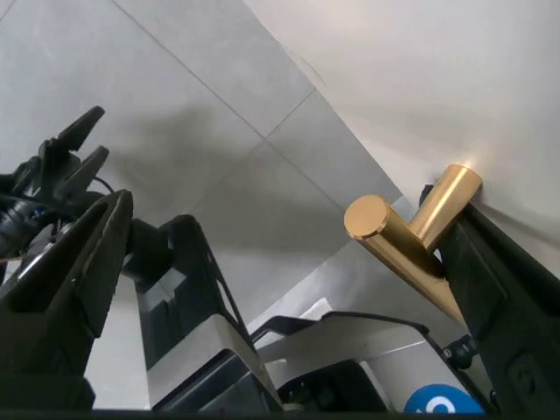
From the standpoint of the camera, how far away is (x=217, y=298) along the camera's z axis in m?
0.507

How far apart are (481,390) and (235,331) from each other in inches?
14.68

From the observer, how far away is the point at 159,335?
0.529 meters

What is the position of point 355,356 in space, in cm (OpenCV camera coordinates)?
(12.7, 25.0, 66.0)

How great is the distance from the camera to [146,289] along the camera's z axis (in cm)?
58.4

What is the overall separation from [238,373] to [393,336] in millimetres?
309

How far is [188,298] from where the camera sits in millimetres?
532

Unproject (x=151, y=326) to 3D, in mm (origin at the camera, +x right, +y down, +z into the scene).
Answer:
(-189, 171, 544)

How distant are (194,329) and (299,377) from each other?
27.7 centimetres

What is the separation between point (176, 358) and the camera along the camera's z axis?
487 millimetres

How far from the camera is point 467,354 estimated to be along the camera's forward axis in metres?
0.598

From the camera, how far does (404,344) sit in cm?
62.3

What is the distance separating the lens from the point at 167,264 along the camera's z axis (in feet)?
1.927

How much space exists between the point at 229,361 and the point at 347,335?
1.013ft

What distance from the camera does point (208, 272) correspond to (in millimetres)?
543

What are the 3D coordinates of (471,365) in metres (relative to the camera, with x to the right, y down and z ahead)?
(0.289, 0.236, 0.597)
